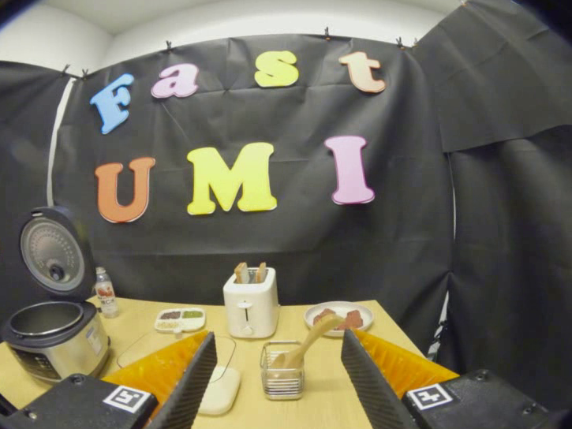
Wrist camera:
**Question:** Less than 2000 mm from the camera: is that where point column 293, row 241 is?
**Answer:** yes

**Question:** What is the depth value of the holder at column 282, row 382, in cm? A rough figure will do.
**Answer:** about 35 cm

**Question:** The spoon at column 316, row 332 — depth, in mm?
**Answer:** about 354 mm

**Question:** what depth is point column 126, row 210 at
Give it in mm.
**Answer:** about 936 mm

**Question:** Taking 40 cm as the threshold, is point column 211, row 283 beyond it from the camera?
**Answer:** yes

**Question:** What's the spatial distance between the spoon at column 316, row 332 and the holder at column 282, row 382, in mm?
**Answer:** about 136 mm

